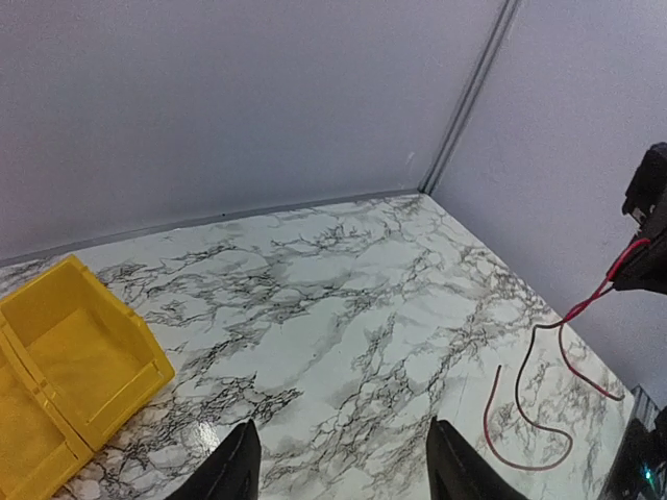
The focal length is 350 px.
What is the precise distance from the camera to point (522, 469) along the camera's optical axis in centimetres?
35.7

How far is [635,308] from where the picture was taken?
54.1cm

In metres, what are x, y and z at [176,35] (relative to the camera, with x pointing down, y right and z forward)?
(-0.282, -0.209, 0.355)

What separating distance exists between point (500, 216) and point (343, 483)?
68.3 cm

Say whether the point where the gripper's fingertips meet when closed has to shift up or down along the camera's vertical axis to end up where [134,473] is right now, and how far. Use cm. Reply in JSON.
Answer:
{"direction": "down", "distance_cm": 15.2}

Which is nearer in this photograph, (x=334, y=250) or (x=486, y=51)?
(x=334, y=250)

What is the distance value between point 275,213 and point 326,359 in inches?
11.97

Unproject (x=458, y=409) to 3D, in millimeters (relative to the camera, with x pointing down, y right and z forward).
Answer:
(199, 154, 412)

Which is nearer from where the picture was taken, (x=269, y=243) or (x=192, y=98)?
(x=192, y=98)

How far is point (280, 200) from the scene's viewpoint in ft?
2.162

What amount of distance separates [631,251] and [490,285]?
0.531 m

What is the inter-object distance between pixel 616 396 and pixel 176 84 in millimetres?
910

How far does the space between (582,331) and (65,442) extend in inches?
35.19

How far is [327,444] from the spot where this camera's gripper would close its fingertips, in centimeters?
28.5

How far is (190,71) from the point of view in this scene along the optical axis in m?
0.400

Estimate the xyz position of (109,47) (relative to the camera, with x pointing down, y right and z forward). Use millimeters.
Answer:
(-255, -280, 313)

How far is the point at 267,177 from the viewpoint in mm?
604

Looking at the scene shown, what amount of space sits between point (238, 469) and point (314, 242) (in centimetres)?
52.3

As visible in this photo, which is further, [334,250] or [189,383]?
[334,250]

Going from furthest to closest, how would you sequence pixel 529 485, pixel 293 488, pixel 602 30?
1. pixel 602 30
2. pixel 529 485
3. pixel 293 488

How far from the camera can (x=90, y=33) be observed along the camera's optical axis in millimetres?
285

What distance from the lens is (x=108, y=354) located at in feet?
1.082

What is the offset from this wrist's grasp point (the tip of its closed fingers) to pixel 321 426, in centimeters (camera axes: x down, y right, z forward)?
(13.2, -2.1, 26.0)

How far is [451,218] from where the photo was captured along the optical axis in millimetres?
807

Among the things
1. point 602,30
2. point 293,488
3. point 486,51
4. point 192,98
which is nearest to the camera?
point 293,488

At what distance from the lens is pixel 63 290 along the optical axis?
319 mm

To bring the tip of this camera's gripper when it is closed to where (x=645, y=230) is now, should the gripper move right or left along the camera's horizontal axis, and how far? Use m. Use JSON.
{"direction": "right", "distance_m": 0.162}
